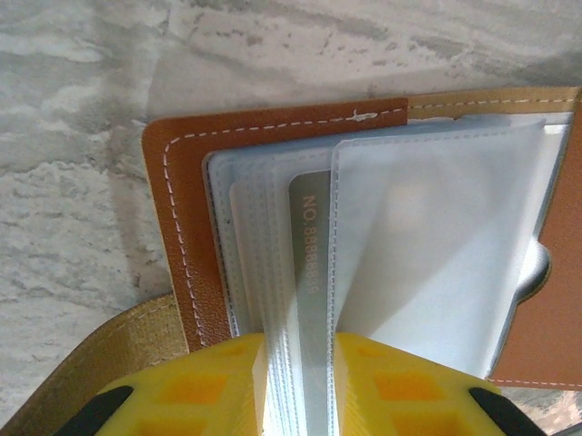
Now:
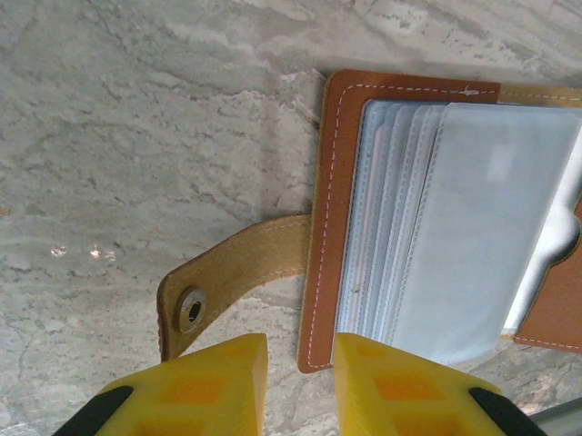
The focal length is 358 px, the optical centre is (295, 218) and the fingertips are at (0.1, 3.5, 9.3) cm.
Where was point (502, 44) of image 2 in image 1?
[412, 42]
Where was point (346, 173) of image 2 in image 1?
[203, 243]
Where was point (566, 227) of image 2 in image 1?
[533, 257]
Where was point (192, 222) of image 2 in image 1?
[31, 321]
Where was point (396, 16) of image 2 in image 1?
[239, 31]
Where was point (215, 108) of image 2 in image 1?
[10, 191]
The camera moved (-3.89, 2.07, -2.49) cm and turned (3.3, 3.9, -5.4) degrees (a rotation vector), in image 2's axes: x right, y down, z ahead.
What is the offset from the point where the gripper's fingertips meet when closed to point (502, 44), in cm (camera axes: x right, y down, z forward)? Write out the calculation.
In image 1: (412, 42)
Lens distortion: small
Without the rotation = (412, 42) rotated by (-3.3, -3.9, 5.4) degrees = (397, 80)
Disparity in x = 397 - 502 = -105 px
Pixels from centre = 397 - 295 = 102 px
Depth = (focal length * move right - pixels from centre * move ahead) / disparity = (358 * (-3.89) - 102 * (-2.49)) / (-105) = (-1392.62 - (-253.98)) / (-105) = -1138.64 / (-105) = 10.8 cm
Right of the camera = (x - centre x) * depth / focal length = (502 - 295) * 10.8 / 358 = 6.2 cm
Down from the camera = (y - centre y) * depth / focal length = (44 - 218) * 10.8 / 358 = -5.2 cm
Offset = (right, down, depth) - fingertips = (6.2, -5.2, 10.8) - (0.1, 3.5, 9.3) = (6.1, -8.7, 1.5) cm
Would the fingertips close on that exact spot? no
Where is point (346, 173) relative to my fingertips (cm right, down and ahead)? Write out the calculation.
In image 1: (203, 243)
Lens distortion: small
Without the rotation = (203, 243) rotated by (-3.3, -3.9, 5.4) degrees = (173, 254)
Disparity in x = 173 - 346 = -173 px
Pixels from centre = 173 - 295 = -122 px
Depth = (focal length * move right - pixels from centre * move ahead) / disparity = (358 * (-3.89) - (-122) * (-2.49)) / (-173) = (-1392.62 - 303.78) / (-173) = -1696.4 / (-173) = 9.8 cm
Right of the camera = (x - centre x) * depth / focal length = (346 - 295) * 9.8 / 358 = 1.4 cm
Down from the camera = (y - centre y) * depth / focal length = (173 - 218) * 9.8 / 358 = -1.2 cm
Offset = (right, down, depth) - fingertips = (1.4, -1.2, 9.8) - (0.1, 3.5, 9.3) = (1.3, -4.7, 0.5) cm
Would the fingertips close on that exact spot? no
